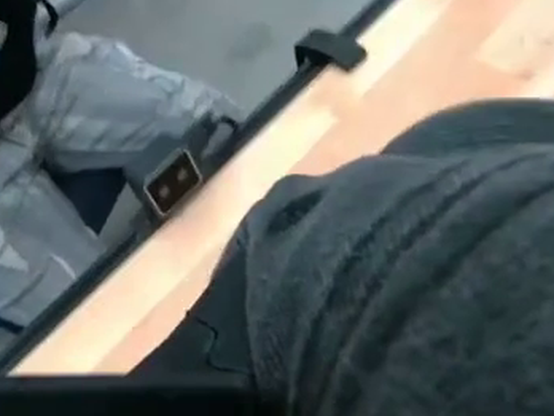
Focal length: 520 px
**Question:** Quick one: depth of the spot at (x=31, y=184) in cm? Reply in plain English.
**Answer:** The depth of the spot at (x=31, y=184) is 82.5 cm.

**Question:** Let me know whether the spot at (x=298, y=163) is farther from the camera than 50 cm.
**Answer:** no

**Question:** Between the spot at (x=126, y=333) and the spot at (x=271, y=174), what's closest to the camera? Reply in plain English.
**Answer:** Of the spot at (x=126, y=333) and the spot at (x=271, y=174), the one in front from the camera's view is the spot at (x=126, y=333).

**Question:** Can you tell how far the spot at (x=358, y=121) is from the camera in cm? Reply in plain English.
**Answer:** From the viewpoint of this photo, the spot at (x=358, y=121) is 42.1 cm away.

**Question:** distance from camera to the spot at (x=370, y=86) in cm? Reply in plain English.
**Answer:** From the look of it, the spot at (x=370, y=86) is 43.9 cm from the camera.

